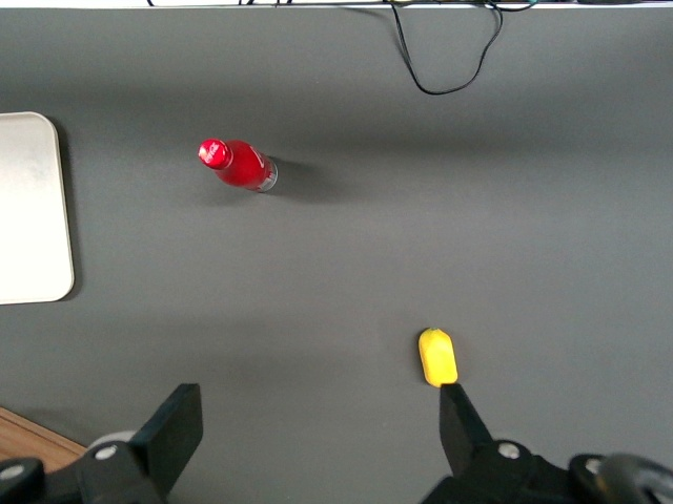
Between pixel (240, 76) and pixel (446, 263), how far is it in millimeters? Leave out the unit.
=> 396
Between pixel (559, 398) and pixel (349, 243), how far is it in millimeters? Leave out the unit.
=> 397
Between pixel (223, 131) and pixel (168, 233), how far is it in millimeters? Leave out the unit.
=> 168
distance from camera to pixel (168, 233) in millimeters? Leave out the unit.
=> 609
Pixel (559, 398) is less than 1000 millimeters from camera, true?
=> Yes.
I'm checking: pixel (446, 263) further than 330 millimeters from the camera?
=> Yes.
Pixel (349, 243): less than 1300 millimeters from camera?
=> Yes.
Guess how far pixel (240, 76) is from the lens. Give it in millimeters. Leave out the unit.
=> 585
